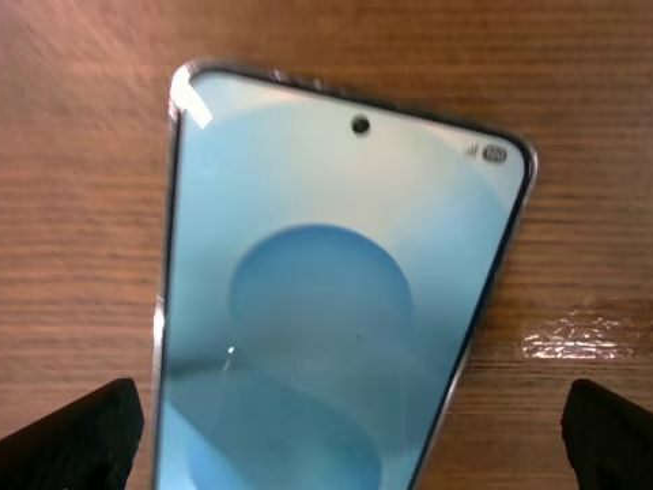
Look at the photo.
1. So how far away from us is the spot at pixel (412,174) in this picture? (in inches)
3.5 inches
2. Estimate the distance from the camera to the spot at pixel (0,60). (in inches)
3.6 inches
3. How far into the scene is the spot at pixel (219,304), counting from the camera? (in inches)
4.1 inches
4. Which is closer: the spot at pixel (476,115), the spot at pixel (157,423)?
the spot at pixel (476,115)
5. Distance of the spot at pixel (412,320) relative to the spot at pixel (157,423)? (in inches)
2.9 inches
6. What's the distance from my viewpoint to the spot at pixel (412,320)? (in inches)
4.0 inches
7. In the actual world, the spot at pixel (567,161) is how far from the spot at pixel (476,115)? (in inches)
0.9 inches
